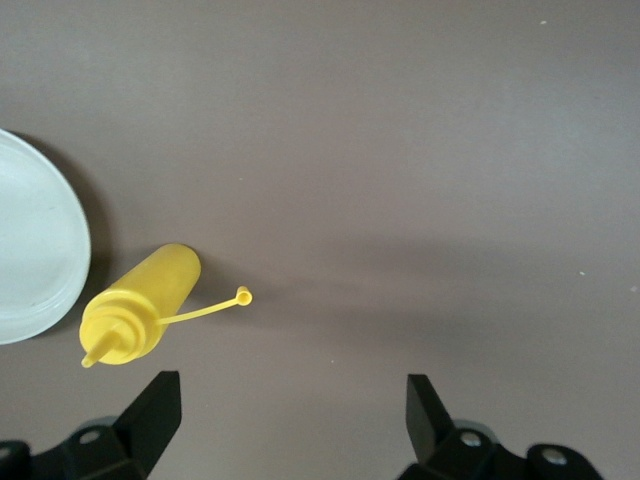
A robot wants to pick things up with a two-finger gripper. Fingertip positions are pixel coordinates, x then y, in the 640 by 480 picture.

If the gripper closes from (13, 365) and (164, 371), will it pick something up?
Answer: No

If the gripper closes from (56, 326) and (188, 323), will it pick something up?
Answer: Yes

